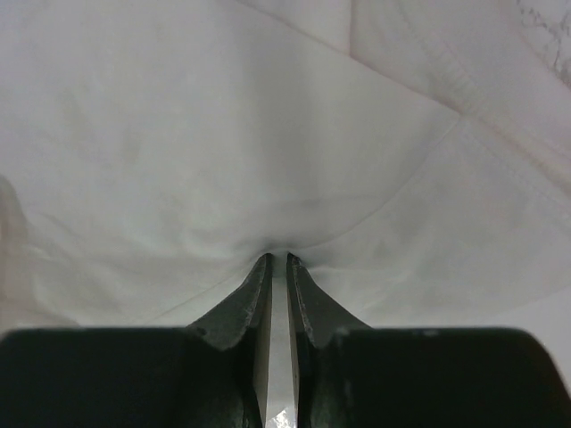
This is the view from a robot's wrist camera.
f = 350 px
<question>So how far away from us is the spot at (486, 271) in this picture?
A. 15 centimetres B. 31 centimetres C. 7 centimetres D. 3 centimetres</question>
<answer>A. 15 centimetres</answer>
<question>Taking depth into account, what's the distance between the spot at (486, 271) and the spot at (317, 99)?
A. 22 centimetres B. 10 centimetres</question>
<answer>B. 10 centimetres</answer>
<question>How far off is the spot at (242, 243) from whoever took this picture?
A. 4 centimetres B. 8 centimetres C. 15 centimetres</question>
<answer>C. 15 centimetres</answer>
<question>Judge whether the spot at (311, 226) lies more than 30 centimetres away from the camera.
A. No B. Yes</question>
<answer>A. No</answer>
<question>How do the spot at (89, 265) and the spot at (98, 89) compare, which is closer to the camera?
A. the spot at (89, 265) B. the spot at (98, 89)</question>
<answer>B. the spot at (98, 89)</answer>
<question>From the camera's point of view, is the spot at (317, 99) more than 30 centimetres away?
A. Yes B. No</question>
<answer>B. No</answer>
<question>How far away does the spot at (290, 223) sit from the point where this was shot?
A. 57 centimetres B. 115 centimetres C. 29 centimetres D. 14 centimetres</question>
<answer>D. 14 centimetres</answer>
